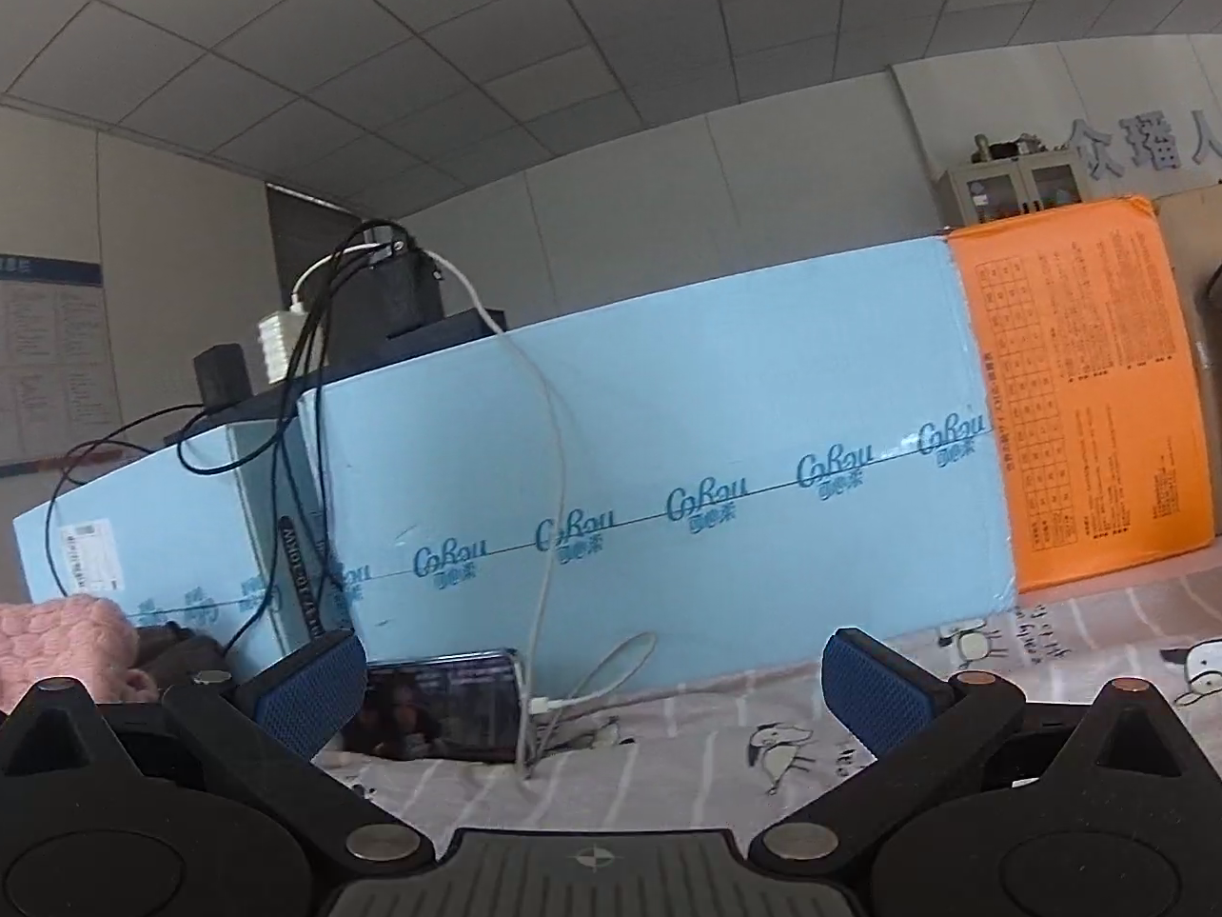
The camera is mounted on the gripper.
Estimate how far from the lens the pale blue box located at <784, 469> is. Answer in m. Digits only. 0.450
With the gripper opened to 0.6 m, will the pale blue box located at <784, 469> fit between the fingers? yes
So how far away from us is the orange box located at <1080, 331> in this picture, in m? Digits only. 0.442
